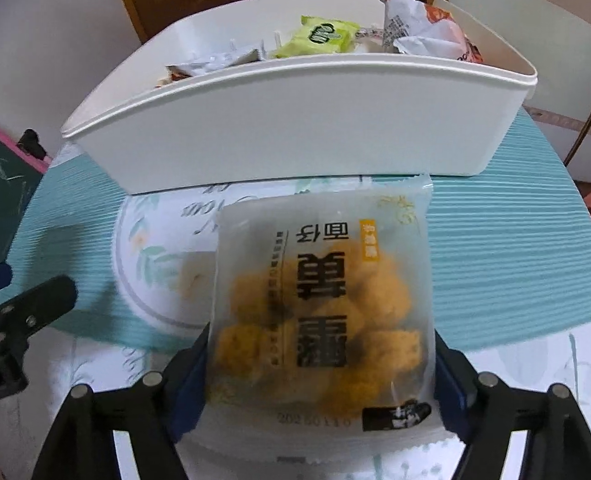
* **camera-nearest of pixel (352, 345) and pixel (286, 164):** pixel (352, 345)
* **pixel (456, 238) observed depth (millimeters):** 142
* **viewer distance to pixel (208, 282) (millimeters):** 157
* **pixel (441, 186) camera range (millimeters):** 162
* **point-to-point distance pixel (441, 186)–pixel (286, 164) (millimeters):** 102
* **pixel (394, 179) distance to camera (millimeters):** 171
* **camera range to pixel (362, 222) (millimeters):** 97
